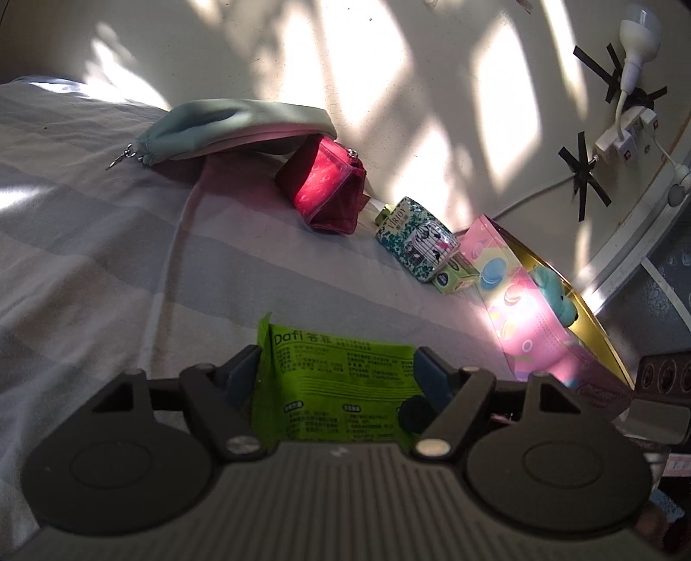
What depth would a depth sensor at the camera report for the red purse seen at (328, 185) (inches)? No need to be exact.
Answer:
About 11 inches
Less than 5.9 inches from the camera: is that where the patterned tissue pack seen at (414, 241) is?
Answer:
No
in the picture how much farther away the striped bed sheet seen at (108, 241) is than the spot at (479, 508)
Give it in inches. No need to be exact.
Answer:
About 4 inches
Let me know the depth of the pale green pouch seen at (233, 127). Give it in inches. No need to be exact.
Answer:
About 8 inches
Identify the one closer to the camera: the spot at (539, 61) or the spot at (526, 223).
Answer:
The spot at (539, 61)
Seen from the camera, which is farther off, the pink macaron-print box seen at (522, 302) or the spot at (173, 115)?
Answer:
The pink macaron-print box seen at (522, 302)
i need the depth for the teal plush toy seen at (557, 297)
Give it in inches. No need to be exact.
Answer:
About 12 inches
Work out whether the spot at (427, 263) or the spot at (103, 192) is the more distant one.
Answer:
The spot at (427, 263)
